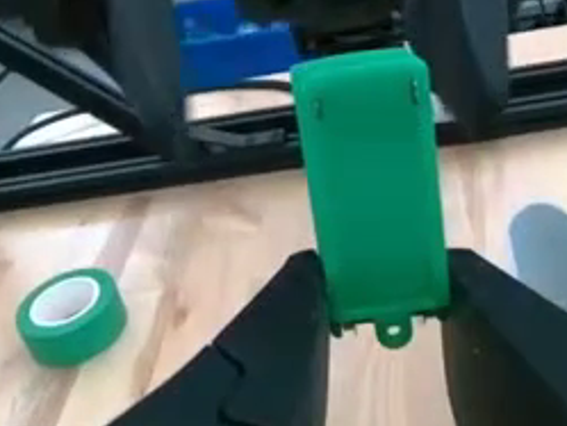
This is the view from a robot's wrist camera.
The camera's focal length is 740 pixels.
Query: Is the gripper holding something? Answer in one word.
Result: Yes
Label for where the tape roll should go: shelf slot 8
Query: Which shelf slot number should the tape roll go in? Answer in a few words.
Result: Slot 8
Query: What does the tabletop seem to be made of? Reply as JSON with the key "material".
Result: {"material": "wood"}
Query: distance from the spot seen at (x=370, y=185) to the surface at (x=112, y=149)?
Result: 546 mm
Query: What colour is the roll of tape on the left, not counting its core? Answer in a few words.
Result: Green
